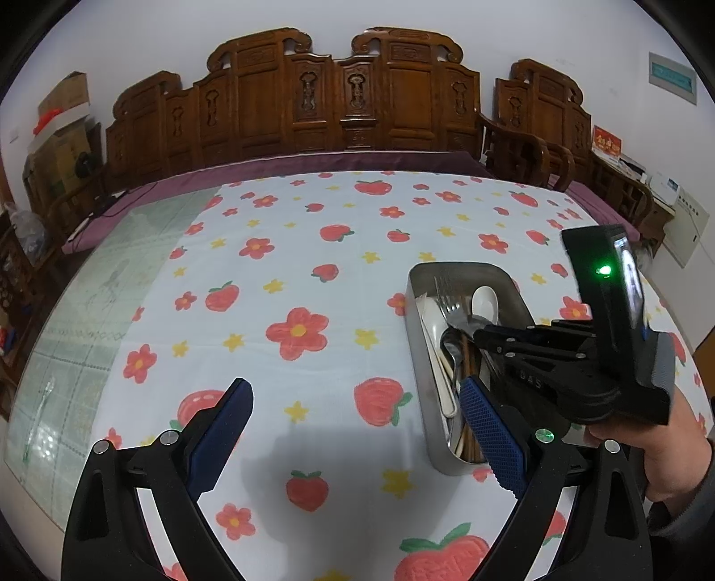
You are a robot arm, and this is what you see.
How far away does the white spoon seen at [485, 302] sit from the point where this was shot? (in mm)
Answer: Roughly 300 mm.
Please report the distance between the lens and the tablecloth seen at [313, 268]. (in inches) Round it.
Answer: That's 14 in.
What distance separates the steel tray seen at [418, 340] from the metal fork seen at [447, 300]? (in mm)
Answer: ~92 mm
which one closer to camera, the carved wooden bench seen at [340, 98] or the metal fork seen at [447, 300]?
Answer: That's the metal fork.
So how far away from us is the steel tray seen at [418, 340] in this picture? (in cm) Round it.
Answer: Maybe 24 cm.
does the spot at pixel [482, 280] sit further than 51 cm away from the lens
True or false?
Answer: False.
